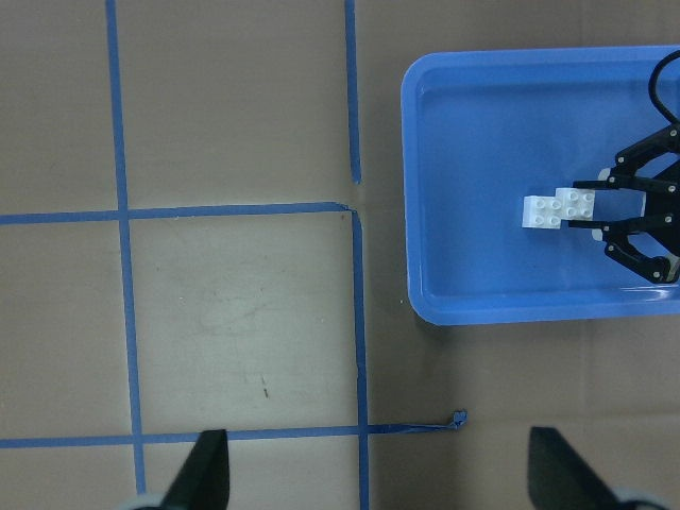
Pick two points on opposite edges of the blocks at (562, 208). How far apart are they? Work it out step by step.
Physical size ≈ 6.9 cm
Edges: (523, 208), (593, 208)
Size in the image = 593 - 523 = 70 px
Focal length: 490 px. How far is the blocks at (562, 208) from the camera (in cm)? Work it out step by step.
Depth = focal length × physical size / size in the image = 490 × 6.9 / 70 = 48.3 cm
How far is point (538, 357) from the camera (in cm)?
52.7
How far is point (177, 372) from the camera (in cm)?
52.1
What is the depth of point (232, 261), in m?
0.514
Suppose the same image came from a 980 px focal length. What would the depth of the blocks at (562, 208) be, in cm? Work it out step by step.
Depth = focal length × physical size / size in the image = 980 × 6.9 / 70 = 96.6 cm
